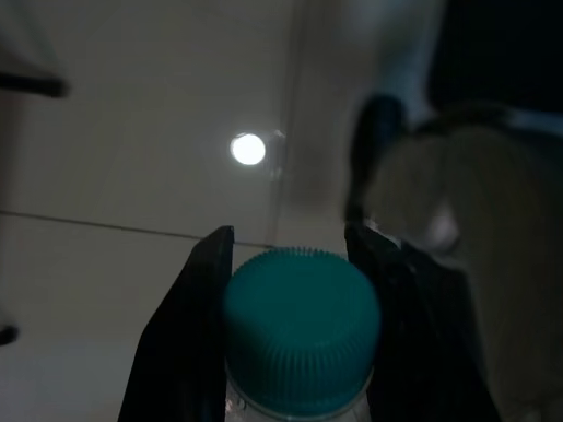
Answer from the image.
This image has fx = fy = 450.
Find out if pixel 319,327 is farther than 40 mm from the camera
Answer yes or no.
Yes.
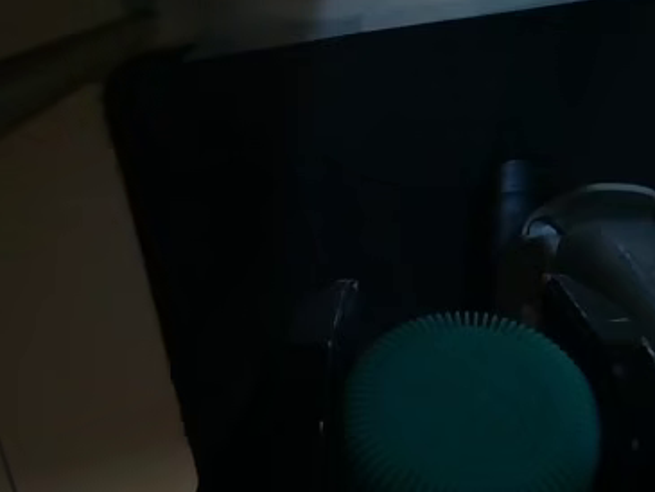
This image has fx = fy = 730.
Find out if the ribbed teal cap @ 472,440 is farther than 33 mm from the camera
Answer yes or no.
Yes.
